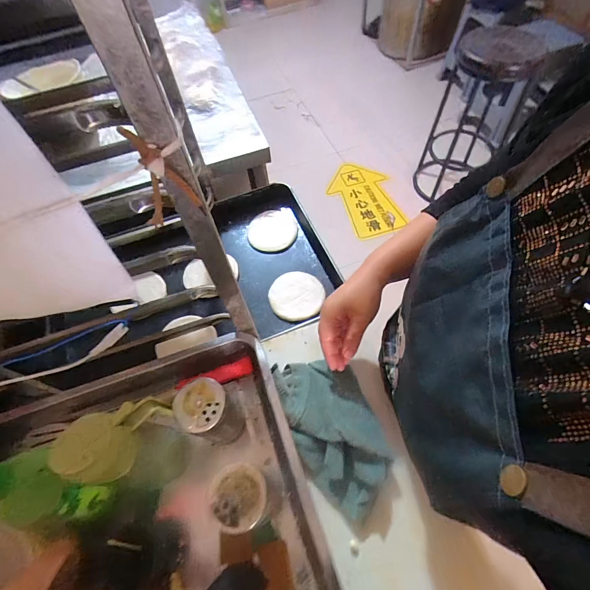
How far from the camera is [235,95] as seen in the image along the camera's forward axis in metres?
0.930

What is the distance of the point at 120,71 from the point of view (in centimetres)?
19.4

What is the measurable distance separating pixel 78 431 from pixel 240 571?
0.828 feet

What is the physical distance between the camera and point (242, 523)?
330mm

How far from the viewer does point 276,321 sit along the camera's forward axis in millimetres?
710

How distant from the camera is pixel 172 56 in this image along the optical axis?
1.003m

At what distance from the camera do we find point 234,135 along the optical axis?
0.979 metres

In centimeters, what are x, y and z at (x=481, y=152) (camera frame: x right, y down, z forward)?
(106.9, -81.6, 193.2)

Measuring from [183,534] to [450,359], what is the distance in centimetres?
39.7

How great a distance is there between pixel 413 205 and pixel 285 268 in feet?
4.464

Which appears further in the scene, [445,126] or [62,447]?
[445,126]

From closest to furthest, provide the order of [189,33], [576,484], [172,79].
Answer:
[576,484], [172,79], [189,33]

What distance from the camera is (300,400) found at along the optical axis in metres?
0.458

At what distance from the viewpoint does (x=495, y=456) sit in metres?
0.195

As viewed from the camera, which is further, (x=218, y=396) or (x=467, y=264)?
(x=218, y=396)

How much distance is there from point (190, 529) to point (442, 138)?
1.952 meters

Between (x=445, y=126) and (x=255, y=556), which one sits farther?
(x=445, y=126)

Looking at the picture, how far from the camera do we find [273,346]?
21.21 inches

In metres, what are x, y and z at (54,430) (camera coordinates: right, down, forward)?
(-0.349, 0.197, 0.488)

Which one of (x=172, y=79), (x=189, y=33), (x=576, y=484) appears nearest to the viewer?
(x=576, y=484)

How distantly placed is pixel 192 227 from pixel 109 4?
0.162 m

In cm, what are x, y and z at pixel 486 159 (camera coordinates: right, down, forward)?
(111.5, -79.2, 196.1)

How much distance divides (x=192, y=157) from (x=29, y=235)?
53.1cm
